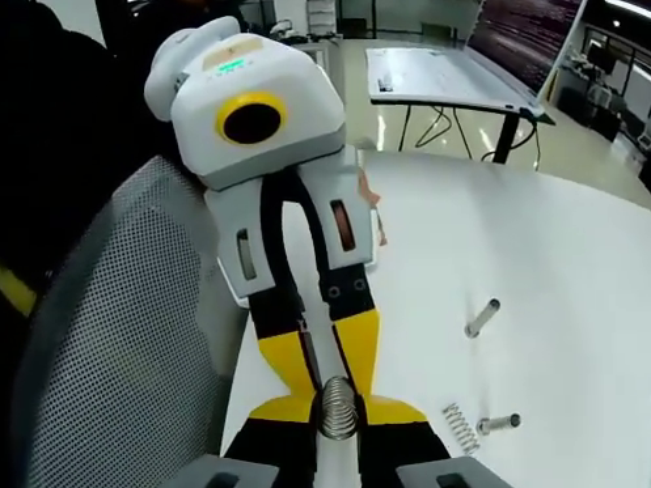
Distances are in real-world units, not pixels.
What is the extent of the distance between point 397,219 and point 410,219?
0.70 inches

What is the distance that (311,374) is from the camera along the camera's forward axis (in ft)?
0.396

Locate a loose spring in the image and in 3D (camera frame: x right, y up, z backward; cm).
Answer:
(461, 428), at (12.1, -16.0, -18.3)

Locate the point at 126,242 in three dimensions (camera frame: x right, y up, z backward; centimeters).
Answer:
(-16.9, 0.6, -19.1)

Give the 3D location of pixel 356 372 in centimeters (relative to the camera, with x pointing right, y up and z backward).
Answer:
(1.4, -5.9, -11.8)

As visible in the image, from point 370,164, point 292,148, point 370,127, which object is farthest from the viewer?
point 370,127

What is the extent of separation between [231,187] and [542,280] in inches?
14.12

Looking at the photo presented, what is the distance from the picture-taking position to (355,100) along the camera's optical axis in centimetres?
258.4

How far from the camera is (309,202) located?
14.1 cm

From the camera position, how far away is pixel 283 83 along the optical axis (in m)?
0.089

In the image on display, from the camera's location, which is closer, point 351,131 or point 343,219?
point 343,219

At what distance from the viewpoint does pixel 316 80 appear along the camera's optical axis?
95mm

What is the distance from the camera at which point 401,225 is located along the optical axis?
0.345 metres

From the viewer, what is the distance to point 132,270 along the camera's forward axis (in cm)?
19.4

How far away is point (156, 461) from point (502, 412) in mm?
325

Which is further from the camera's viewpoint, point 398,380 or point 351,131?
point 351,131

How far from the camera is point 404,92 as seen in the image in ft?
1.058

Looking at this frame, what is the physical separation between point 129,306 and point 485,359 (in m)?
0.331
